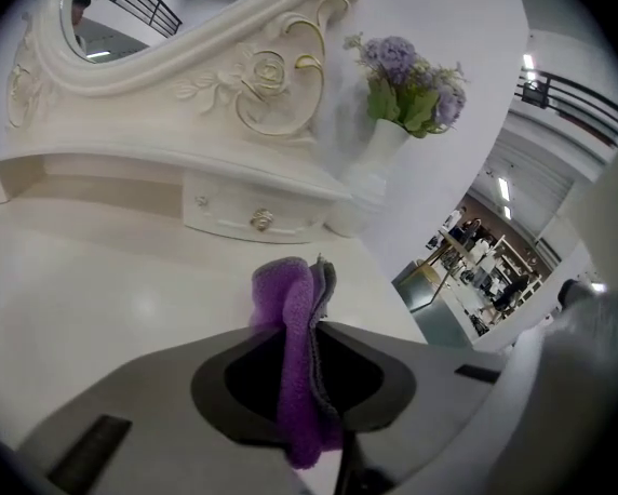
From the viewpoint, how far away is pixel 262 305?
10.8cm

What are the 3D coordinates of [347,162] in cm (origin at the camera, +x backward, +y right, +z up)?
(-30.6, 8.1, 17.4)

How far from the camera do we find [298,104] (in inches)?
7.24

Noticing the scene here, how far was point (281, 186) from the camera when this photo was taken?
5.61 inches

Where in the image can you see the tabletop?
(82,297)

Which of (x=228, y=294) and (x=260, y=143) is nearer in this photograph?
(x=228, y=294)

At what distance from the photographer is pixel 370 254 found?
29.3 centimetres

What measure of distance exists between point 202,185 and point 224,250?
7.1 centimetres

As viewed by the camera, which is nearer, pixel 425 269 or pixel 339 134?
pixel 339 134

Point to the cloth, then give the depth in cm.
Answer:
(290,330), 9.6 cm

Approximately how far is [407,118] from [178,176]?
0.361m

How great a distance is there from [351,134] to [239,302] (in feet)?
1.092

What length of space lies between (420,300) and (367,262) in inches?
80.73

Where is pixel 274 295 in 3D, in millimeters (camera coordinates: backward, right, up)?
(-107, -23, -33)

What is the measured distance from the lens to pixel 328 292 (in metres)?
0.110

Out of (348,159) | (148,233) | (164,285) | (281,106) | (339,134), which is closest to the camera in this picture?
(164,285)

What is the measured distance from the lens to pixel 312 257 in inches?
8.58

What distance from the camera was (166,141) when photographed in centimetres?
11.4

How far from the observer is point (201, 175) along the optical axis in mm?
125
